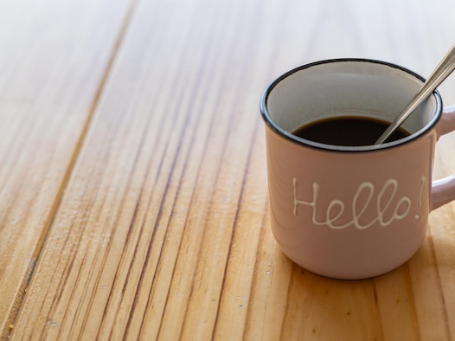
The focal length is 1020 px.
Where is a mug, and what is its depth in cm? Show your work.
Position in the image: (362, 178)
Opposite edges: (293, 260), (423, 80)
Span in the image = sqrt((423 - 293)^2 + (260 - 80)^2) = 222 px
Physical span: about 10.6 cm
Depth = focal length * physical span / span in the image = 1020 * 10.6 / 222 = 48.7 cm
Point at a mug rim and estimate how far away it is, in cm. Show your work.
Position in the image: (345, 148)
Opposite edges: (260, 106), (440, 113)
Span in the image = sqrt((440 - 260)^2 + (113 - 106)^2) = 180 px
Physical span: about 8.3 cm
Depth = focal length * physical span / span in the image = 1020 * 8.3 / 180 = 47.0 cm
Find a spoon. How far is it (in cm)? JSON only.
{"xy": [439, 74], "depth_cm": 48.0}
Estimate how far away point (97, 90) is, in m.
0.664
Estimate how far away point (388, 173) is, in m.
0.462
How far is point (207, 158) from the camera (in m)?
0.598
